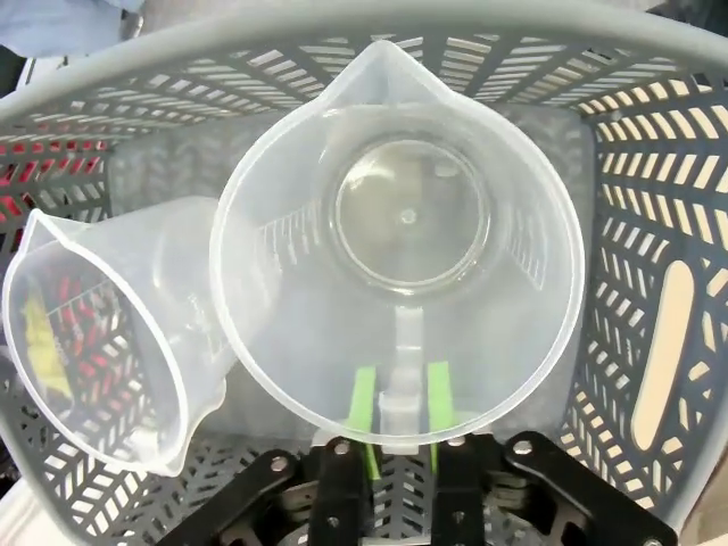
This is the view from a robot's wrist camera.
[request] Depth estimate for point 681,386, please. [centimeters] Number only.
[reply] 11.7
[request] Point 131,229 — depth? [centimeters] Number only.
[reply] 13.3
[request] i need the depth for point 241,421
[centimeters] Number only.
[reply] 25.7
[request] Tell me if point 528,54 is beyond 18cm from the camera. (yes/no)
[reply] No.
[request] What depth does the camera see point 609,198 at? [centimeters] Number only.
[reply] 17.7
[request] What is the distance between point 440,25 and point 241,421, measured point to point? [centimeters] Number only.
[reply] 25.5
